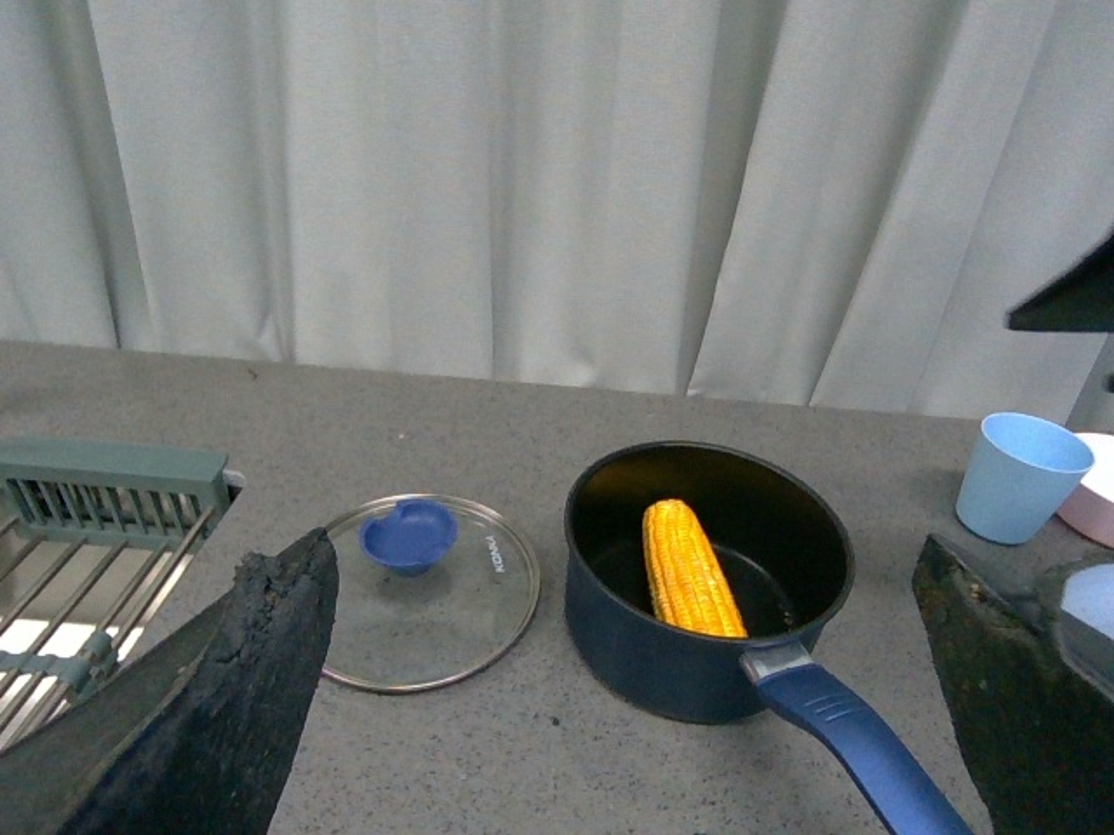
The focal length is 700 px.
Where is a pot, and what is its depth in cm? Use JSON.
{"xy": [662, 651], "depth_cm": 36.7}
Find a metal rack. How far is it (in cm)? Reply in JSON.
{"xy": [89, 522], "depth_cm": 60.6}
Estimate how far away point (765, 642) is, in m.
0.345
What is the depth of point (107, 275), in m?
0.703
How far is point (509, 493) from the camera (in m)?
0.570
